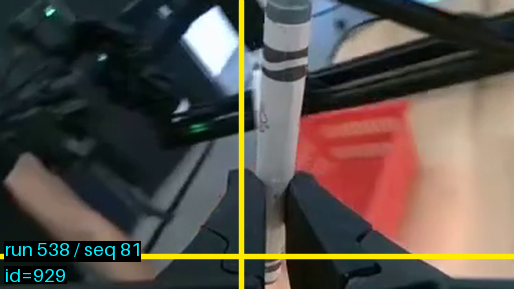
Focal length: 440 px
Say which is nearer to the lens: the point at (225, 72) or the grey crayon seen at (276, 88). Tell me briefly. The grey crayon seen at (276, 88), by the look of it.
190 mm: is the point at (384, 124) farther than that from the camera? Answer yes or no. yes
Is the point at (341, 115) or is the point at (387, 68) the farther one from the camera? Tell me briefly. The point at (387, 68).
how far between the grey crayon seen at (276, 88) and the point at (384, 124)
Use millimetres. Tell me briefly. 320 mm or so.
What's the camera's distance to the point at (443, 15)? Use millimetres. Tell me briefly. Its depth is about 393 mm.
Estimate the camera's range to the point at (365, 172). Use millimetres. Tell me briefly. About 414 mm from the camera.
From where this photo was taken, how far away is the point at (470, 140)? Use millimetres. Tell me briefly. Approximately 375 mm.
